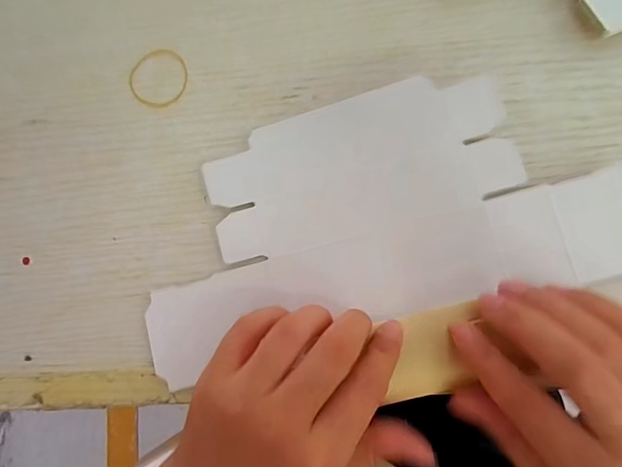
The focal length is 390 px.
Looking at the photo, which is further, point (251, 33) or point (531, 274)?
point (251, 33)

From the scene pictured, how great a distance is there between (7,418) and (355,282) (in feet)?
3.640

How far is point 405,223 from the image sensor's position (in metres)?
0.208

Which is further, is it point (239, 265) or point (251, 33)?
point (251, 33)

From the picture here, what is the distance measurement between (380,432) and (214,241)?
12.3 centimetres

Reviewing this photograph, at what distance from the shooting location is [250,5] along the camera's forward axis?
235 mm

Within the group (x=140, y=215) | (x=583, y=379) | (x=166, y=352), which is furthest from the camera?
(x=140, y=215)

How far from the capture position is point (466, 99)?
208 mm

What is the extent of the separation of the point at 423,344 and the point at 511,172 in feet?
0.316

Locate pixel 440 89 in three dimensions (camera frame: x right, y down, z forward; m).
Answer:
(0.066, -0.075, 0.210)

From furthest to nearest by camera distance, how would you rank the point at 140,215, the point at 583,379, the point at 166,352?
the point at 140,215 > the point at 166,352 > the point at 583,379

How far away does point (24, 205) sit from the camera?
222 mm

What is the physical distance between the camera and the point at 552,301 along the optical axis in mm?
171

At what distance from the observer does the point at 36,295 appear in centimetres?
21.5

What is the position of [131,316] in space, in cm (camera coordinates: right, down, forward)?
(-9.7, 4.5, 20.7)

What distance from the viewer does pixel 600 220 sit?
0.203 metres

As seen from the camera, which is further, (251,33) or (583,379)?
(251,33)

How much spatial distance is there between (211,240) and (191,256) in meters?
0.014

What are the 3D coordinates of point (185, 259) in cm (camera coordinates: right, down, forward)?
(-6.9, 1.4, 21.2)

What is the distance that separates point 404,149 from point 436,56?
0.197 ft

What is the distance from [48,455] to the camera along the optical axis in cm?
87.6

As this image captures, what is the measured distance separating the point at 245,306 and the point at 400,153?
0.371 feet

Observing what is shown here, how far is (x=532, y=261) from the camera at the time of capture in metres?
0.205
